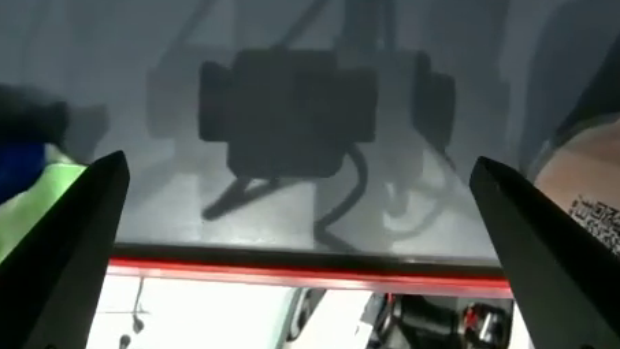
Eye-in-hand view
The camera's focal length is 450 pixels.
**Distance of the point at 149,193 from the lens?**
~20.4 centimeters

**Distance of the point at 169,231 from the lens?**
~20.7 centimeters

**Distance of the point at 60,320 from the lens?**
~8.2 centimeters

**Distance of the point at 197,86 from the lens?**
~19.9 centimeters

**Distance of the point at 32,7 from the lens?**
~19.1 centimeters

